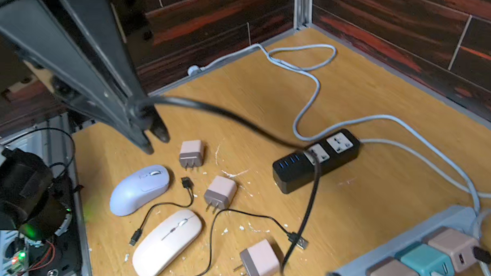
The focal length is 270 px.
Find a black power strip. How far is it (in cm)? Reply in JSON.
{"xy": [338, 149], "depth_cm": 47.3}
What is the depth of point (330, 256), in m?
0.39
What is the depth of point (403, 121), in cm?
52.7
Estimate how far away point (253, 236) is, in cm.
42.4
